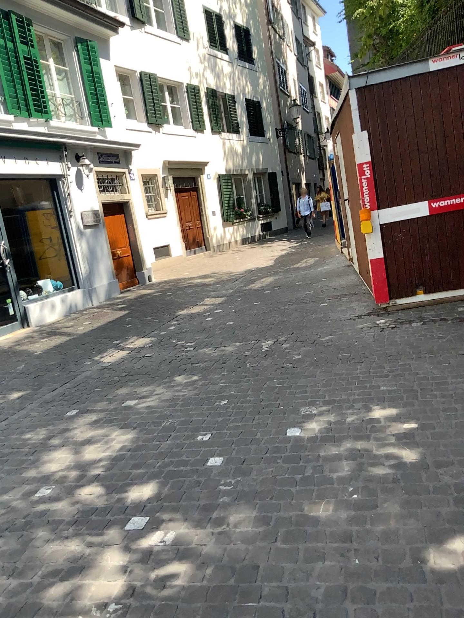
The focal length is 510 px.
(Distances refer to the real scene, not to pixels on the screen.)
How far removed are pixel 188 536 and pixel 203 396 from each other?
178 cm

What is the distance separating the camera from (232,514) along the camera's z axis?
7.86 ft

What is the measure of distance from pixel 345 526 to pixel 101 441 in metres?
1.93

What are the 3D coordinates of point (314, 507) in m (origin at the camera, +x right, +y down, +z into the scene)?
(0.37, 0.91, 2.33)

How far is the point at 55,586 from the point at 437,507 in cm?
162

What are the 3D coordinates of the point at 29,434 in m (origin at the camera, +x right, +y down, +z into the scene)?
(-1.54, 0.96, 3.88)

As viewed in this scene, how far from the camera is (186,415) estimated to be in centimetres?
371

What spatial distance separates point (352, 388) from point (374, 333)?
53.7 inches

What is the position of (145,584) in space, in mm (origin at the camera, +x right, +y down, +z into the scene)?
(-347, 1095, 2029)

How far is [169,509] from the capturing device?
2.53m

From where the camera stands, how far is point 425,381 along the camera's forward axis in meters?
3.45

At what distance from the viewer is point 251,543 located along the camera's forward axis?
2.17 m

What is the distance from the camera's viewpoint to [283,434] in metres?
3.11

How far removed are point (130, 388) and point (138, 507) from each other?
2.00 metres

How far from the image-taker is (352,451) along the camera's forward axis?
9.00 feet

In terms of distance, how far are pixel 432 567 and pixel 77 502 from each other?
5.95 ft

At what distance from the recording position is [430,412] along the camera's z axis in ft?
9.80

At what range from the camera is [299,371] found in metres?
4.18
